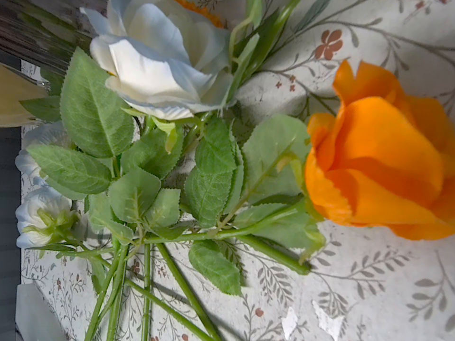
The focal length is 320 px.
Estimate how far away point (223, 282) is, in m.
0.224
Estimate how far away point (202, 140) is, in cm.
20.7
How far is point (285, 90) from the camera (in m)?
0.193
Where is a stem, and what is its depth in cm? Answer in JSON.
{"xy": [249, 240], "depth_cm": 20.7}
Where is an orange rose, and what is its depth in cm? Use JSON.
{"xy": [392, 170], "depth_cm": 10.6}
